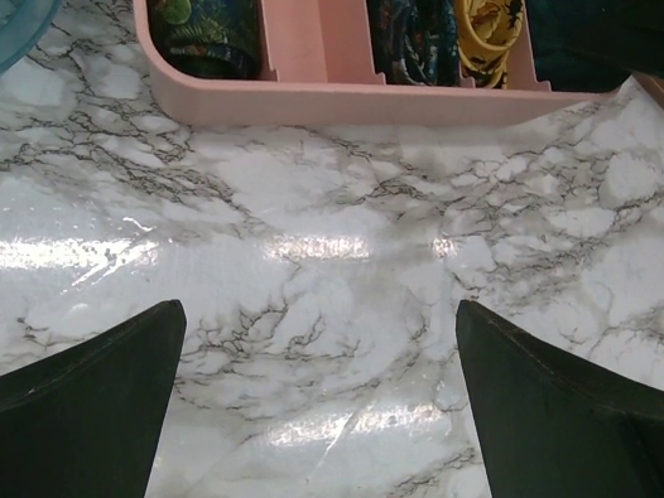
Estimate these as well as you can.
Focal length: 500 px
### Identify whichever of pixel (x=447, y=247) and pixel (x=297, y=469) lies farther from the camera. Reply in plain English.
Pixel (x=447, y=247) lies farther out.

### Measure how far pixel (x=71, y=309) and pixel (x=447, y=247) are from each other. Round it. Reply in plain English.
It comes to 10 in.

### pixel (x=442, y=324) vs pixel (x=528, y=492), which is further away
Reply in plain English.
I'd go with pixel (x=442, y=324).

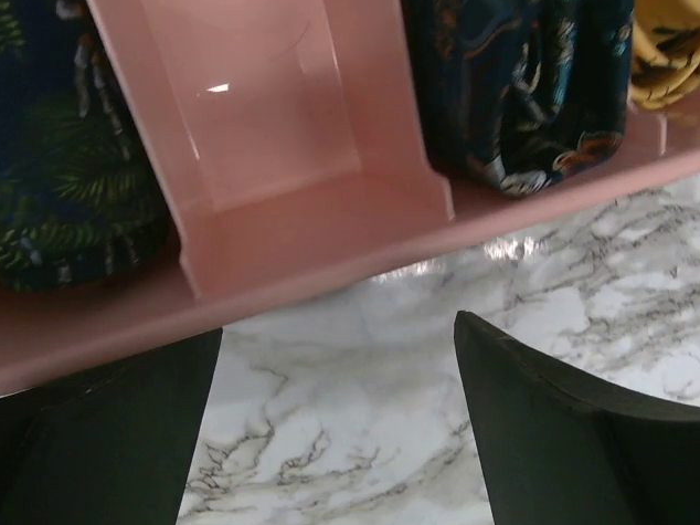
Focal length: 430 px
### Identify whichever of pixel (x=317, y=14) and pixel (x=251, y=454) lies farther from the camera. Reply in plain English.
Pixel (x=251, y=454) lies farther out.

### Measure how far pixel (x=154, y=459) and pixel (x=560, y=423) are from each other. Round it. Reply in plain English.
It comes to 4 in.

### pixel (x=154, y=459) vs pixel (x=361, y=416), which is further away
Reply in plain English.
I'd go with pixel (x=361, y=416).

